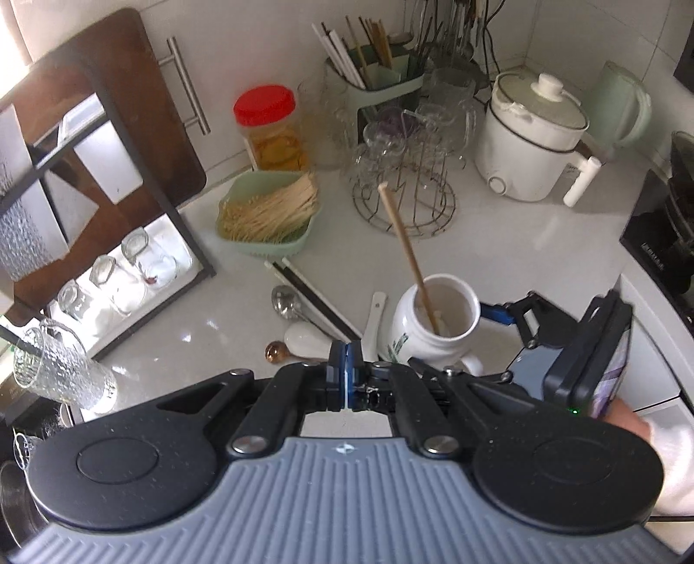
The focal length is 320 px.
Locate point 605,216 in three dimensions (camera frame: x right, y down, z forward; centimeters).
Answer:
(53.9, -11.8, 51.1)

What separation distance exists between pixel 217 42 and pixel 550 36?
3.345 ft

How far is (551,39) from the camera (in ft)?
2.28

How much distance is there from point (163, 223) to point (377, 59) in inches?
18.36

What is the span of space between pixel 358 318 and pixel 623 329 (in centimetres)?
32.0

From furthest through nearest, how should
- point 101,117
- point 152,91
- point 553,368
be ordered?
point 152,91
point 101,117
point 553,368

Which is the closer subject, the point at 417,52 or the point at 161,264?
the point at 161,264

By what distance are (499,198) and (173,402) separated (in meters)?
0.58

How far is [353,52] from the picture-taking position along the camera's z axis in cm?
47.6

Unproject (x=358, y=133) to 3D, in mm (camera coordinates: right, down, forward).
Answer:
(20, -229, 503)

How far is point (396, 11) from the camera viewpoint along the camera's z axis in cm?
46.7

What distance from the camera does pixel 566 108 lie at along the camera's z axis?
1.254 feet

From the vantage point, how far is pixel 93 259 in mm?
371

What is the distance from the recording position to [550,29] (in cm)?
66.7

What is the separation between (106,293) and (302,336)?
0.32 m

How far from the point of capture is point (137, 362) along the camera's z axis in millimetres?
392

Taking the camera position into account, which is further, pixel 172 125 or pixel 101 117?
pixel 172 125

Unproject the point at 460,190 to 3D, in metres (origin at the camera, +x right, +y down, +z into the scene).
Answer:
(0.201, -0.145, 0.537)

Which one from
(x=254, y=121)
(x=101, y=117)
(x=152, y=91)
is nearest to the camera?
(x=101, y=117)

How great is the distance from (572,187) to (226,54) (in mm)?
616

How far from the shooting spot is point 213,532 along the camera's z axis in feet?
0.11

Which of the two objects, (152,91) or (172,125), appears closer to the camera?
(152,91)

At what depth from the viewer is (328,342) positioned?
39.4cm
